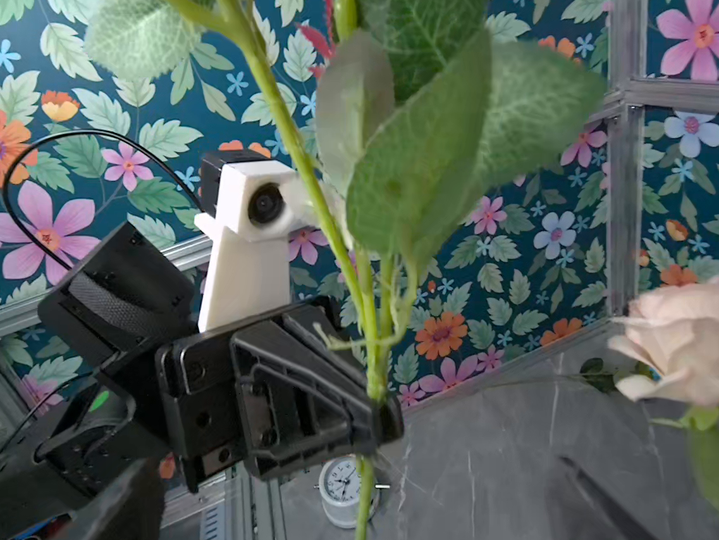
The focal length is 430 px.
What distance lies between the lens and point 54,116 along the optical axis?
489mm

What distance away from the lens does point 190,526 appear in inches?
27.02

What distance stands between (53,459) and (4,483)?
0.039 metres

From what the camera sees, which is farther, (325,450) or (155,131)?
(155,131)

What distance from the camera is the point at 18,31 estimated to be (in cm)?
44.6

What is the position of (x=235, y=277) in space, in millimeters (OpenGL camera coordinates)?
(-62, -3, -210)

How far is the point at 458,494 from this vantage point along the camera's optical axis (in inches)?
25.20

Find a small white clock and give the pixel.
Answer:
(345, 488)

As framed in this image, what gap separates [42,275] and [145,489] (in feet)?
1.972

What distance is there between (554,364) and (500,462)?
222 mm

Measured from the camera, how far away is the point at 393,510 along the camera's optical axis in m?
0.640

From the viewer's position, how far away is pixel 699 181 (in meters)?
0.643

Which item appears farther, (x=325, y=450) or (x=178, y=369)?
(x=178, y=369)

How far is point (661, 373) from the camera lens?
0.695 ft

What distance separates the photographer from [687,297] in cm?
20.9

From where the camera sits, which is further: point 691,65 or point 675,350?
point 691,65

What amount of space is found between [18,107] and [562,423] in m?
0.853

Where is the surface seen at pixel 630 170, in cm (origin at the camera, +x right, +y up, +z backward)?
(45.9, 16.0, -73.6)
